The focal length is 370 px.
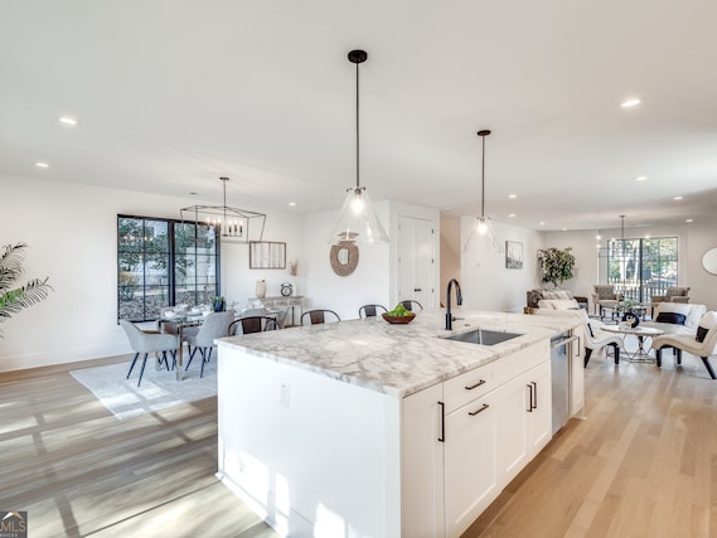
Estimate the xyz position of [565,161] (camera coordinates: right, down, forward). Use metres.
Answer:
(2.42, -1.26, 4.43)

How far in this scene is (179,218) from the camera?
6.46m

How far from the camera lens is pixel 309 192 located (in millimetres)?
6022

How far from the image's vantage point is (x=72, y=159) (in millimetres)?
4199

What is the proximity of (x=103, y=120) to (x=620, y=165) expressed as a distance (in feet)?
18.1

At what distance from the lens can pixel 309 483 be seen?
71.0 inches

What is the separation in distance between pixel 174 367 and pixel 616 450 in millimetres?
4924

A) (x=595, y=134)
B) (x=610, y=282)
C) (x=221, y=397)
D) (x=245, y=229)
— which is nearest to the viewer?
(x=221, y=397)

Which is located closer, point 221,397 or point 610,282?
point 221,397

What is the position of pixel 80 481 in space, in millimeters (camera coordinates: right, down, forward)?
(-1811, 1384, 2381)

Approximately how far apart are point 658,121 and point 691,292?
9863mm

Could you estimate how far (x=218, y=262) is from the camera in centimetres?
692

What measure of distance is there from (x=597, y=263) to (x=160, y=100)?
1324cm

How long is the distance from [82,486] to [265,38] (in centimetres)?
294

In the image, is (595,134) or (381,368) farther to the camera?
(595,134)

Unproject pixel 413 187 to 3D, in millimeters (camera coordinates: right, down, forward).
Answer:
(841, -1250, 5712)

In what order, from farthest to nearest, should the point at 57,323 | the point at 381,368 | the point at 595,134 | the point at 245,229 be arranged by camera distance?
the point at 245,229 → the point at 57,323 → the point at 595,134 → the point at 381,368

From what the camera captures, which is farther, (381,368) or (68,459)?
(68,459)

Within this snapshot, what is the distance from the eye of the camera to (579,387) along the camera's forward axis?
337cm

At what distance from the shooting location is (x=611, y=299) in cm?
1091

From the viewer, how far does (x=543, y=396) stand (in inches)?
106

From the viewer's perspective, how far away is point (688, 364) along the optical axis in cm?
545

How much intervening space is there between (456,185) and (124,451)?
16.6ft
